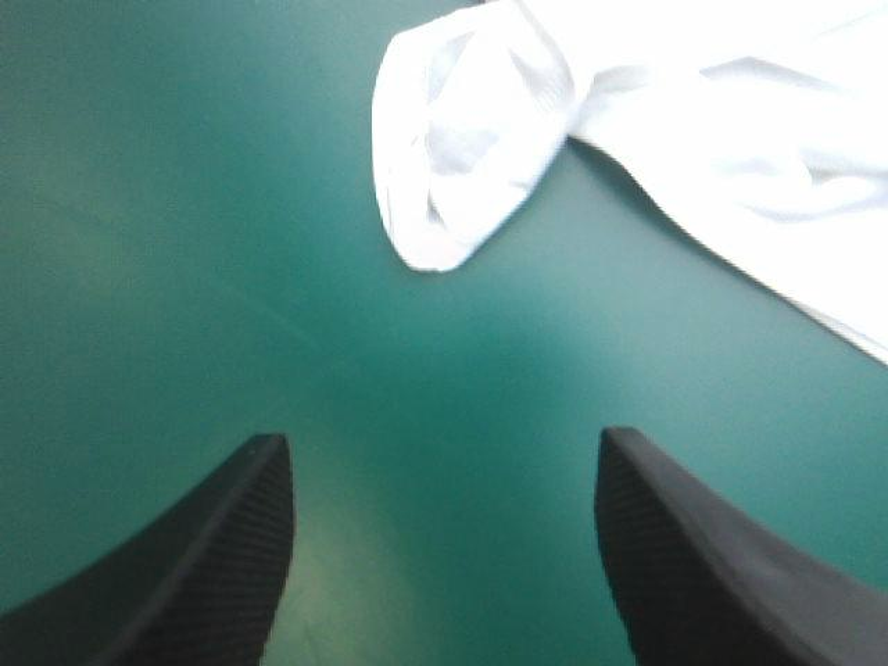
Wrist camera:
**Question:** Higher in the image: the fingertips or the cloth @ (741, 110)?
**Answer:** The cloth @ (741, 110)

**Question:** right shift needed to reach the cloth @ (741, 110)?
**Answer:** Yep

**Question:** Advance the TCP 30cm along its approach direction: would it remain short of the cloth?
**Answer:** Nope

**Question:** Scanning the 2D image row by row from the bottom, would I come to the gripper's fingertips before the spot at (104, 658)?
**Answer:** Nope

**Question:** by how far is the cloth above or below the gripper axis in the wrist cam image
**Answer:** 4.8cm up

